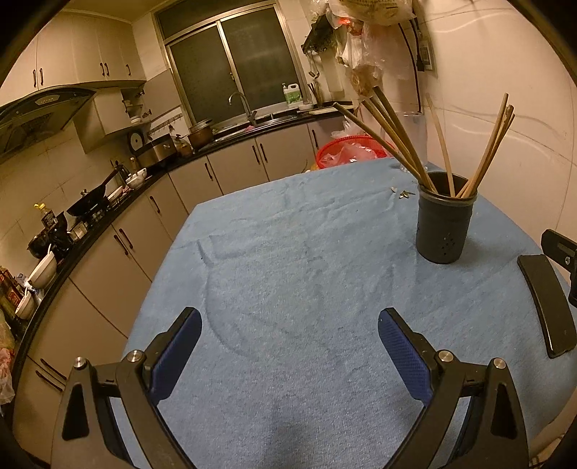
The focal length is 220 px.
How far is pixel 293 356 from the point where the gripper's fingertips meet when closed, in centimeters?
11.0

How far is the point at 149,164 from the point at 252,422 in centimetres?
173.7

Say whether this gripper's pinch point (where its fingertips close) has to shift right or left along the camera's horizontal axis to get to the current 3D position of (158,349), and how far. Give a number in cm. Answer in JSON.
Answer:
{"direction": "left", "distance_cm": 5.1}

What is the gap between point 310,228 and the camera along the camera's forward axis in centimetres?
38.1

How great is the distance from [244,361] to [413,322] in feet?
0.61

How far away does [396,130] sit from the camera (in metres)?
0.20

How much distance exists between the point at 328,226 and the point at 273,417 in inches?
11.69

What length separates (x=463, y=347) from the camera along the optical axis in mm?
152

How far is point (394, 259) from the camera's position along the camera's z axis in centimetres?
27.4

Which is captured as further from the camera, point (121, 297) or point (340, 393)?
point (121, 297)

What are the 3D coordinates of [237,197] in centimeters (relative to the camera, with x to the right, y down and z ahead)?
(-13.8, -13.5, 58.3)

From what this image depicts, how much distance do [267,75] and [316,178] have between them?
1729 mm

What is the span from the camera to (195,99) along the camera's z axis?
1.62m

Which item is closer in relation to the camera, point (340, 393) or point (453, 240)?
point (340, 393)

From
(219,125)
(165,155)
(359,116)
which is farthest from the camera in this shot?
(219,125)

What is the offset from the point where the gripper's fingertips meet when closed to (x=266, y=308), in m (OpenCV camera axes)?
(-0.027, 0.042, 0.137)

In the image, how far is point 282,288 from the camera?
288 mm

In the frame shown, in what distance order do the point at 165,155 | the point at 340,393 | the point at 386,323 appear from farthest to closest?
1. the point at 165,155
2. the point at 340,393
3. the point at 386,323

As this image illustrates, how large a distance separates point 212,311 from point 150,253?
3.594 ft

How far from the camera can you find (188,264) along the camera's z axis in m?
0.39

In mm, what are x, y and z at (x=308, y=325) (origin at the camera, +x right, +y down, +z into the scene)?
(23, 86, 235)

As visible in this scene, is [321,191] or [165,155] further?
[165,155]

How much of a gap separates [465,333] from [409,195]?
30.3 cm

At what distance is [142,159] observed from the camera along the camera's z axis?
1315 millimetres

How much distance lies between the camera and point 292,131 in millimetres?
1333

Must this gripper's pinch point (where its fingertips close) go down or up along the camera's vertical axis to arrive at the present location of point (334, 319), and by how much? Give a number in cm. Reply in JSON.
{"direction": "down", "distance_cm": 4.5}

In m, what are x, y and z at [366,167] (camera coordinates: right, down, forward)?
(0.210, -0.212, 0.535)
